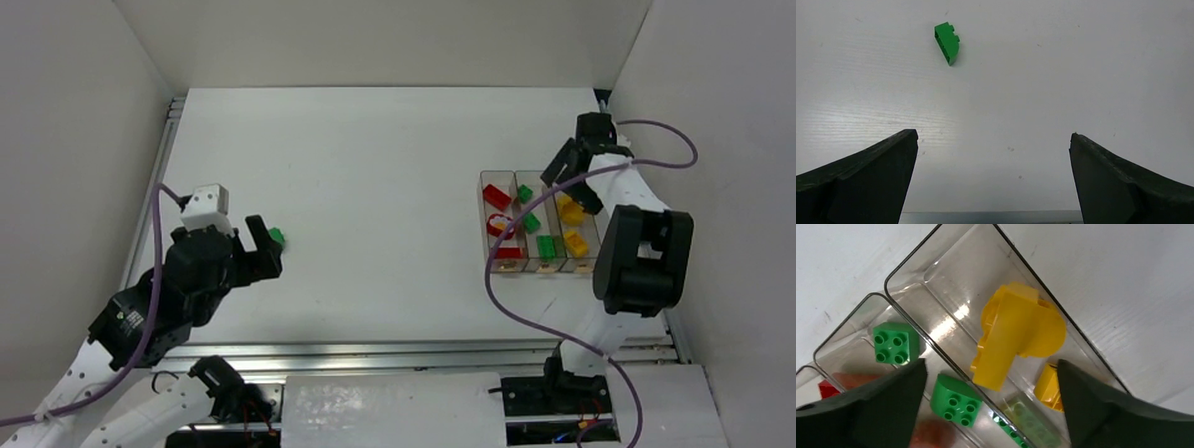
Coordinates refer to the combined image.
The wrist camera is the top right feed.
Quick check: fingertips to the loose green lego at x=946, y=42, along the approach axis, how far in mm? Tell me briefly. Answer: About 211mm.
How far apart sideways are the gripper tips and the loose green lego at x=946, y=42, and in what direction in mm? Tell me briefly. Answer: Just about 68mm to the left.
